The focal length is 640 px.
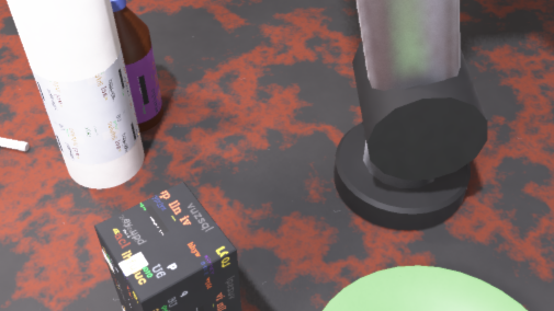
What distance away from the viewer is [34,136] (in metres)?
0.757

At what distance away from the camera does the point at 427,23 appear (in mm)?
510

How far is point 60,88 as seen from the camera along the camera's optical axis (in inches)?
23.39

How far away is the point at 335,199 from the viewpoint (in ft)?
2.268

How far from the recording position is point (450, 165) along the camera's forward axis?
0.607 metres

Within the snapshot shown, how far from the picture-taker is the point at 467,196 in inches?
27.36

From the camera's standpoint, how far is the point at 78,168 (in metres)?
0.681

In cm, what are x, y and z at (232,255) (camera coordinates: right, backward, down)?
(-2.9, -41.1, 6.5)

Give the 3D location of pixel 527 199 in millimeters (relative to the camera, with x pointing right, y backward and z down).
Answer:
(264, -692, 47)

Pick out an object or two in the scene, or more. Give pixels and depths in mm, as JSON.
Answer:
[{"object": "bottle", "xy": [72, 46], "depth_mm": 562}, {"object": "box", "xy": [179, 297], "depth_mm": 405}]

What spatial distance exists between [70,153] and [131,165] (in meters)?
0.067

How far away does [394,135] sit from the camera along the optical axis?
575 millimetres
